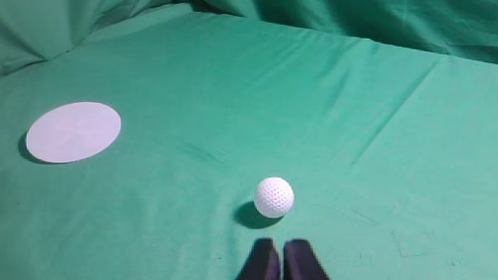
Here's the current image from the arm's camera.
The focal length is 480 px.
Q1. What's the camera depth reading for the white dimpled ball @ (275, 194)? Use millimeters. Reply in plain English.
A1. The white dimpled ball @ (275, 194) is at a depth of 471 mm.

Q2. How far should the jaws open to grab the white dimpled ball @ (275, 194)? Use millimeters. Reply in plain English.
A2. From the image, the width of the white dimpled ball @ (275, 194) is estimated at 40 mm.

